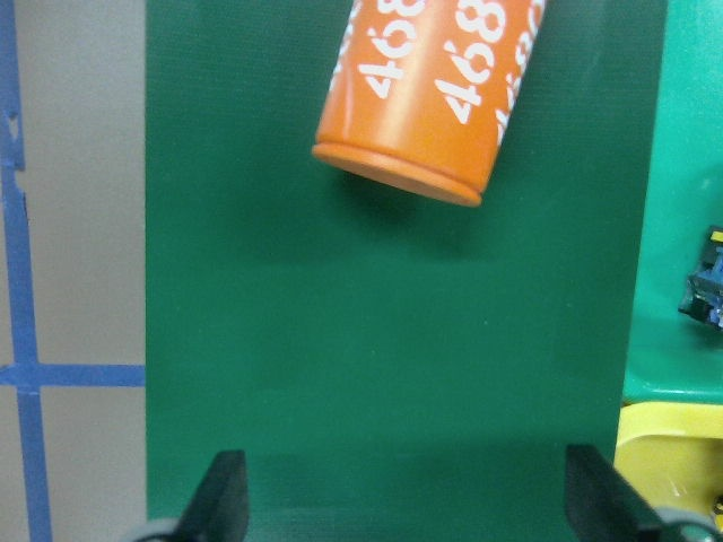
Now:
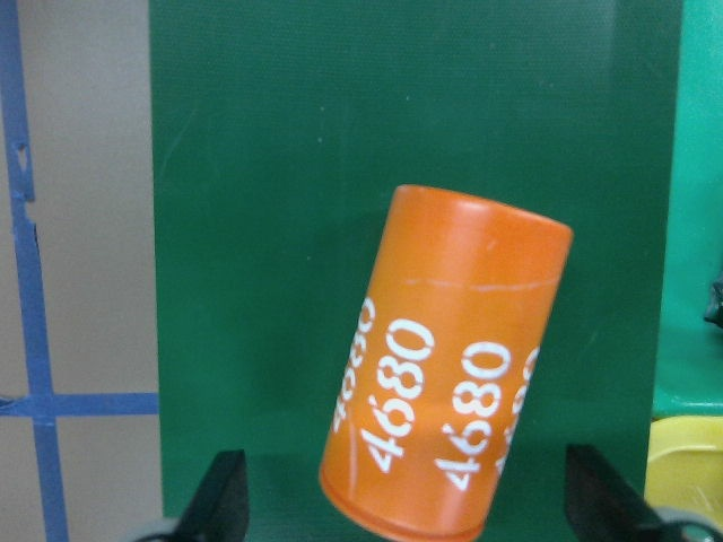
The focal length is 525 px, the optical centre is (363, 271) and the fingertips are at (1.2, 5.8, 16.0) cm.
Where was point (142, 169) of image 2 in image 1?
[135, 142]
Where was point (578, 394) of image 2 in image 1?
[552, 374]
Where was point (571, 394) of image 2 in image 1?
[545, 374]
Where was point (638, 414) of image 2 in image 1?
[609, 398]
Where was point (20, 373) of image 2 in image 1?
[5, 341]
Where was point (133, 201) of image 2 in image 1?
[125, 173]
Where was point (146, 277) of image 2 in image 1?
[135, 250]
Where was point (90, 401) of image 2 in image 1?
[75, 371]
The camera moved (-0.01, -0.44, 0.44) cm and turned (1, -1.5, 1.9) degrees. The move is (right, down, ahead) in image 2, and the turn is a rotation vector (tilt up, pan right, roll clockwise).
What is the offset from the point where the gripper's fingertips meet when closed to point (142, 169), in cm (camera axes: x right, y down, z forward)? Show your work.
Match in image 1: (135, 142)
Lens distortion: small
With the camera's turn undone = (135, 142) rotated by (-1, 1.5, -1.9) degrees = (148, 160)
Disparity in y = 160 - 169 = -9 px, too small to triangulate
Estimated depth ~ 21.6 cm
Right of the camera = (x - centre x) * depth / focal length = (142 - 363) * 21.6 / 525 = -9.1 cm
Down from the camera = (y - centre y) * depth / focal length = (169 - 271) * 21.6 / 525 = -4.2 cm
From the fingertips = (right, down, depth) - fingertips = (-9.1, -4.2, 21.6) - (1.2, 5.8, 16.0) = (-10.3, -10.0, 5.6) cm
Between the fingers? no
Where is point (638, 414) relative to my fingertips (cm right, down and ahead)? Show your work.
Match in image 1: (609, 398)
Lens distortion: small, but the point shifts too little to triangulate reliably
Estimated depth ~ 15.9 cm
Right of the camera = (x - centre x) * depth / focal length = (638 - 363) * 15.9 / 525 = 8.3 cm
Down from the camera = (y - centre y) * depth / focal length = (414 - 271) * 15.9 / 525 = 4.3 cm
From the fingertips = (right, down, depth) - fingertips = (8.3, 4.3, 15.9) - (1.2, 5.8, 16.0) = (7.1, -1.5, -0.1) cm
Between the fingers? no
